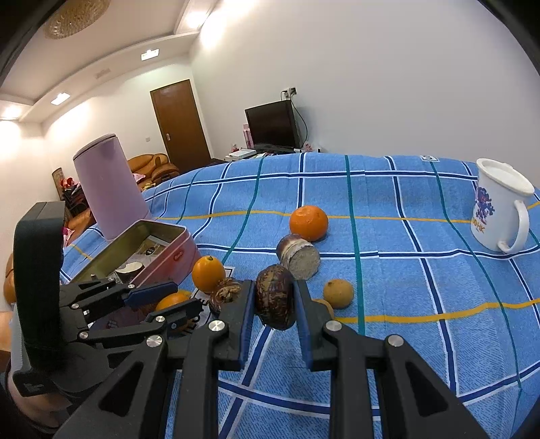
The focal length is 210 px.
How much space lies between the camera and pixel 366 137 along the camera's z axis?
119.2 cm

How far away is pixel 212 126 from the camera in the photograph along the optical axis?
3.462 m

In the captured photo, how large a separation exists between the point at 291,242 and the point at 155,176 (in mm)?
3509

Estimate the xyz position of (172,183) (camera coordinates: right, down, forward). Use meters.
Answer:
(-0.239, -0.118, 0.444)

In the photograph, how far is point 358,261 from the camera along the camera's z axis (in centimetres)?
20.1

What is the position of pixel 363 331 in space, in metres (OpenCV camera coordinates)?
(0.072, 0.077, 0.139)

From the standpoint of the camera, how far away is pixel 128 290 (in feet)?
0.487

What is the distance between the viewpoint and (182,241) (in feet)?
0.759

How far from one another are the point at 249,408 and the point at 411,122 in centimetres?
134.3

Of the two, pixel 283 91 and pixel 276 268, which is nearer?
pixel 276 268

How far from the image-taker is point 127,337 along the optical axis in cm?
9.7

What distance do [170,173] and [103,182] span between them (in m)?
3.195

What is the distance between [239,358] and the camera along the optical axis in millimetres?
66

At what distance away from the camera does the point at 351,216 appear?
0.891 ft

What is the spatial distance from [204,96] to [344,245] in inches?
163.24

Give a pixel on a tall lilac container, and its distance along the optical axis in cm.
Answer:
(110, 187), 32.3 cm

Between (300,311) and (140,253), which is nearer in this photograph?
(300,311)

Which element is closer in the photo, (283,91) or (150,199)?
(150,199)
